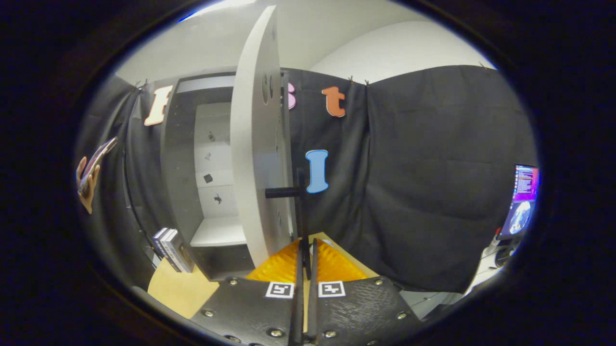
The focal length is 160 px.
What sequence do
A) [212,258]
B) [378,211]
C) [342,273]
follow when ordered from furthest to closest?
1. [378,211]
2. [212,258]
3. [342,273]

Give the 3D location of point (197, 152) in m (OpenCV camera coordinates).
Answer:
(-0.524, -0.140, 0.571)

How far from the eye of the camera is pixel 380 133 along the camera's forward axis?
2.363 feet

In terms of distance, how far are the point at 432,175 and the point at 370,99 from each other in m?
0.570

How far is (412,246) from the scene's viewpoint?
57.2 cm

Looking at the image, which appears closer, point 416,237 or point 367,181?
point 416,237

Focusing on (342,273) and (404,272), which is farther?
(404,272)

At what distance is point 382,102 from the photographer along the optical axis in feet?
2.204

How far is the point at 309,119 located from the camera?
0.669m

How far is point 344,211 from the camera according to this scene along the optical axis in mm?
800

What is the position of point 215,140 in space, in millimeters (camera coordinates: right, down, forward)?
(-446, -206, 610)

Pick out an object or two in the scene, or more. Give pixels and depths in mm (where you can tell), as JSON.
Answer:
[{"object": "box", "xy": [172, 250]}, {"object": "handle", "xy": [284, 192]}, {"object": "cabinet", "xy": [186, 158], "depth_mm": 468}]

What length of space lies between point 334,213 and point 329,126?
50.3 cm

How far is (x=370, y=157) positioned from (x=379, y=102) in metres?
0.355

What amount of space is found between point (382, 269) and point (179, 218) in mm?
1011

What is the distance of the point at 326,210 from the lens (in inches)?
30.87

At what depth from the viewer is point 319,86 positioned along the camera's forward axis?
2.108 ft

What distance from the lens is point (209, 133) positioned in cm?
58.8
